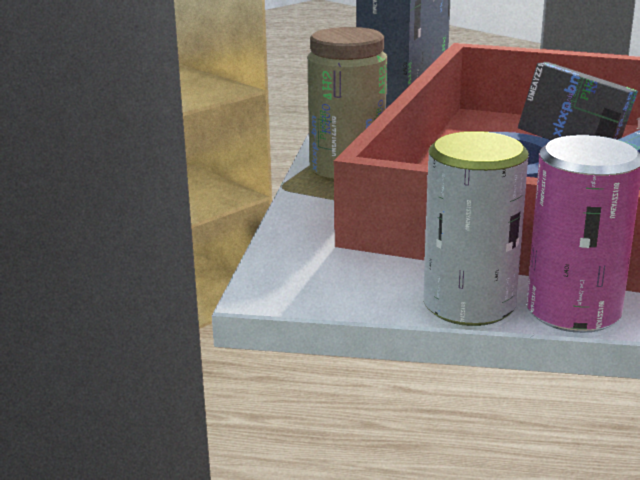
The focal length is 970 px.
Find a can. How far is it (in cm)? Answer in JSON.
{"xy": [583, 232], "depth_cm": 62.6}
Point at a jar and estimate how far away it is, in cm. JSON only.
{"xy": [343, 91], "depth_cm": 87.1}
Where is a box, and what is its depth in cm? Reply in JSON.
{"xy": [574, 105], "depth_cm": 91.8}
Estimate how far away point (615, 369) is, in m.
0.659
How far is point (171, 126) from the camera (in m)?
1.242
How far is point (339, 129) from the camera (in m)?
0.887
